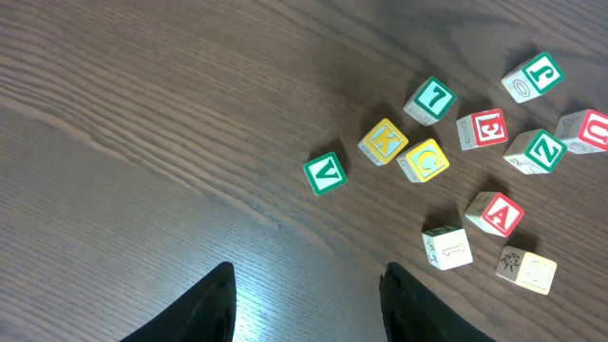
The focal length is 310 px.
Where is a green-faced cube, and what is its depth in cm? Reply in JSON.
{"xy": [537, 150], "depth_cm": 27.1}
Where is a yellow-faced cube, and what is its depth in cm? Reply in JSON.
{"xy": [423, 161], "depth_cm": 27.1}
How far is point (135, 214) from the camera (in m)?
0.30
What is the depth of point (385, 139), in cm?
27.1
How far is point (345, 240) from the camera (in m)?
0.30
